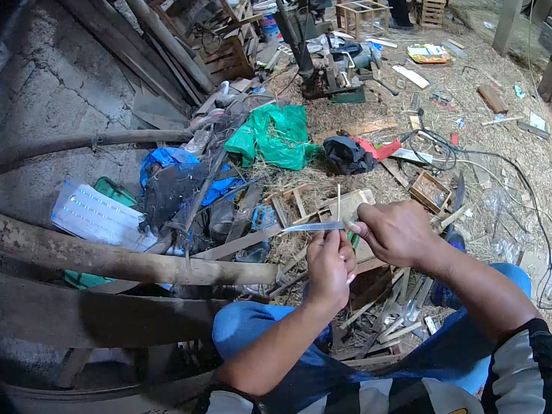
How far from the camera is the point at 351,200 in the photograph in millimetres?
676

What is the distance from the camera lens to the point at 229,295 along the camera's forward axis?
3.062 feet

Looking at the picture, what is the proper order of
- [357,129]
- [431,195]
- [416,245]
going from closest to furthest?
[416,245], [431,195], [357,129]

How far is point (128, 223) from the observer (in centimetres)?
84.4

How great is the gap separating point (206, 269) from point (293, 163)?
0.522 metres

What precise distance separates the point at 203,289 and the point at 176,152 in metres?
0.646

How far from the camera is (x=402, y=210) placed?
283mm

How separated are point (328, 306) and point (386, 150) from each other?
2.463ft

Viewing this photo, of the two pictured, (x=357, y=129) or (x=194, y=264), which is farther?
(x=357, y=129)

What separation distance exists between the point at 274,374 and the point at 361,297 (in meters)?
0.537

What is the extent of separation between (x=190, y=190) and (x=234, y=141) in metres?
0.257

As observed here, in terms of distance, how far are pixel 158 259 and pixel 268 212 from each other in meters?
0.487

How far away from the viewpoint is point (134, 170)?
1090 millimetres

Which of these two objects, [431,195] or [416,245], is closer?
[416,245]

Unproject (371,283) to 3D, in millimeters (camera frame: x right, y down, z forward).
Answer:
(327, 268, 726)

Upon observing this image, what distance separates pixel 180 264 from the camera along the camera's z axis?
606 millimetres

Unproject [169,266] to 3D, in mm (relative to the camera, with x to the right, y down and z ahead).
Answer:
(-293, 157, 569)

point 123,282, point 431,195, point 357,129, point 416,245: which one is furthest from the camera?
point 357,129

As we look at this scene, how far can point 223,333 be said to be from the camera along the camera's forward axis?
385mm

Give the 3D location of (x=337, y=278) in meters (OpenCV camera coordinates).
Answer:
(0.078, 0.093, 0.282)

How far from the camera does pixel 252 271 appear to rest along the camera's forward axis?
791mm

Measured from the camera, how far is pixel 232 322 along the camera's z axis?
39.7 centimetres
